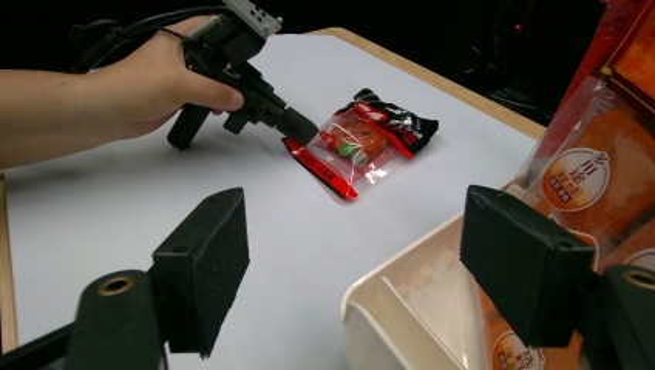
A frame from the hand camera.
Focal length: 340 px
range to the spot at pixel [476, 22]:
1455 mm
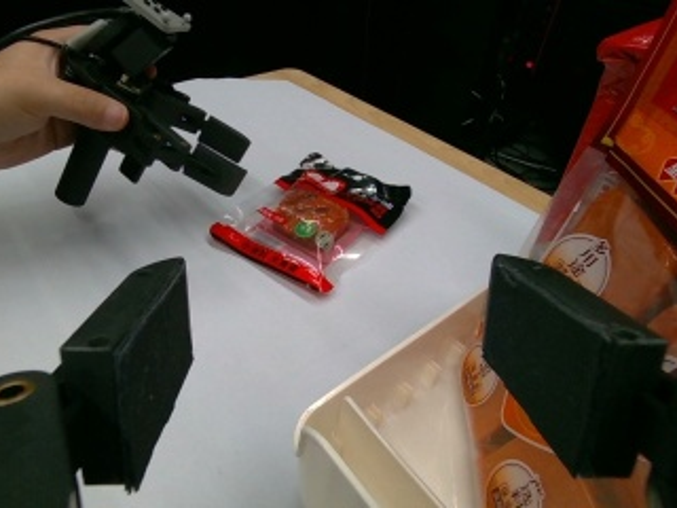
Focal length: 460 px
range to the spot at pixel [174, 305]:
84 mm
